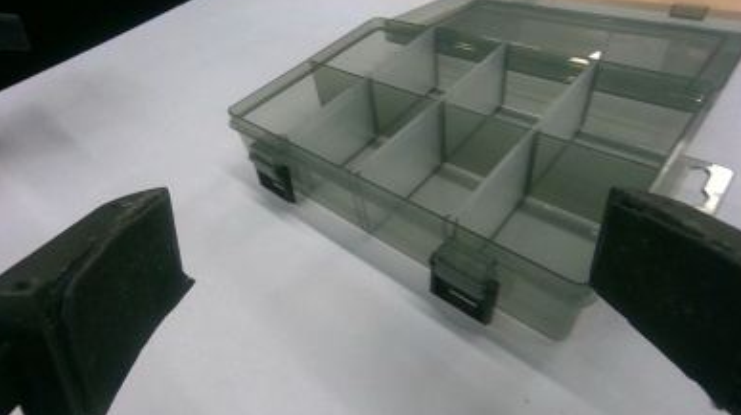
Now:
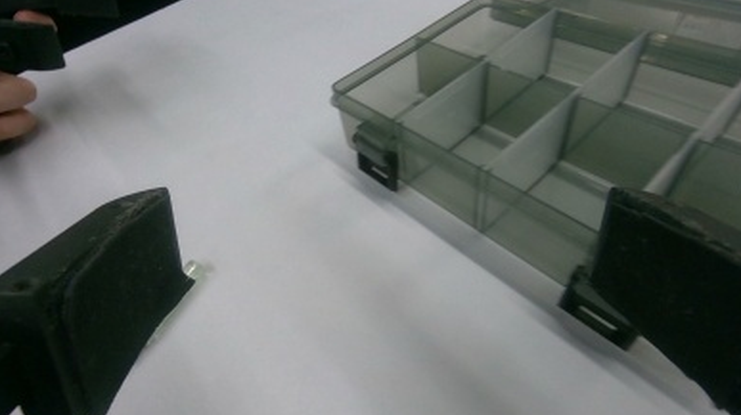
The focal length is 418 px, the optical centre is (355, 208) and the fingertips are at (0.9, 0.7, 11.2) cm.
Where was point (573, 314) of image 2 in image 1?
[443, 297]
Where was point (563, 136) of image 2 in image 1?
[440, 140]
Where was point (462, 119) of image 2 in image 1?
[355, 132]
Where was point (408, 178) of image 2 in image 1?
[307, 191]
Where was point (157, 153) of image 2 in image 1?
[76, 186]
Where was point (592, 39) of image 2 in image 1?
[467, 52]
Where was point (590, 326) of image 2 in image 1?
[457, 306]
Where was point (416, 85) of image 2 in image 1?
[319, 104]
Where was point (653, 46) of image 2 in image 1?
[515, 56]
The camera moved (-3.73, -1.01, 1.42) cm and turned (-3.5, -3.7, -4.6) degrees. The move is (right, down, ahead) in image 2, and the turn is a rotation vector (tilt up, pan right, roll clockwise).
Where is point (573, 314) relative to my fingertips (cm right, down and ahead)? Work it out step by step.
Match in image 1: (443, 297)
Lens distortion: small
With the camera's turn undone = (443, 297) rotated by (3.5, 3.7, 4.6) degrees = (464, 280)
Shift in x = 464 - 573 = -109 px
Pixels from centre = 464 - 355 = 109 px
Depth = (focal length · move right - pixels from centre · move ahead) / shift = (418 · (-3.73) - 109 · 1.42) / (-109) = (-1559.14 - 154.78) / (-109) = -1713.92 / (-109) = 15.7 cm
Right of the camera = (x - centre x) · depth / focal length = (573 - 355) · 15.7 / 418 = 8.2 cm
Down from the camera = (y - centre y) · depth / focal length = (314 - 208) · 15.7 / 418 = 4.0 cm
Offset = (right, down, depth) - fingertips = (8.2, 4.0, 15.7) - (0.9, 0.7, 11.2) = (7.3, 3.3, 4.5) cm
Would the fingertips close on that exact spot? no
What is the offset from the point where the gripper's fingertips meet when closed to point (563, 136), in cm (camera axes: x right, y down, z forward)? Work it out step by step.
Match in image 1: (440, 140)
Lens distortion: small
With the camera's turn undone = (440, 140) rotated by (3.5, 3.7, 4.6) degrees = (476, 121)
Shift in x = 476 - 563 = -87 px
Pixels from centre = 476 - 355 = 121 px
Depth = (focal length · move right - pixels from centre · move ahead) / shift = (418 · (-3.73) - 121 · 1.42) / (-87) = (-1559.14 - 171.82) / (-87) = -1730.96 / (-87) = 19.9 cm
Right of the camera = (x - centre x) · depth / focal length = (563 - 355) · 19.9 / 418 = 9.9 cm
Down from the camera = (y - centre y) · depth / focal length = (136 - 208) · 19.9 / 418 = -3.4 cm
Offset = (right, down, depth) - fingertips = (9.9, -3.4, 19.9) - (0.9, 0.7, 11.2) = (9.0, -4.1, 8.7) cm
Would the fingertips close on that exact spot? no
